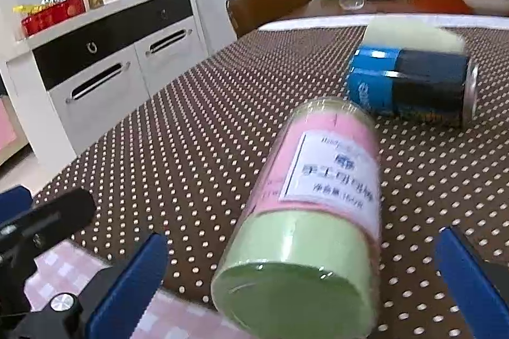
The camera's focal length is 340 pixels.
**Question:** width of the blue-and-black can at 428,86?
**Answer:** About 6.0 cm, judging by the image.

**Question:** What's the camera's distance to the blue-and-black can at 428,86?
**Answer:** Maybe 26.1 cm.

